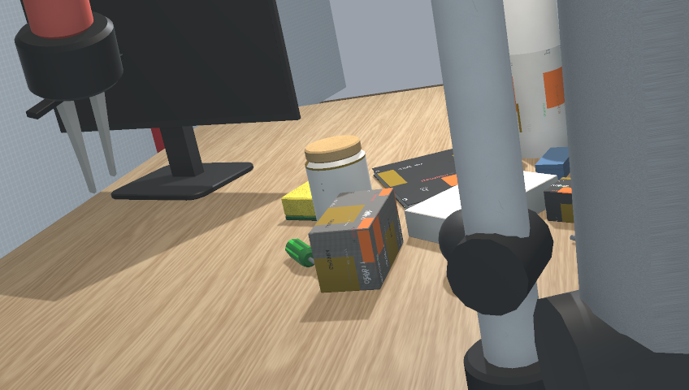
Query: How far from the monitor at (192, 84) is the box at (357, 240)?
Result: 60.3 cm
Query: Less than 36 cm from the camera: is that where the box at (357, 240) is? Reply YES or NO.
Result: NO
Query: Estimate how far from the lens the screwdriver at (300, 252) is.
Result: 95.1 cm
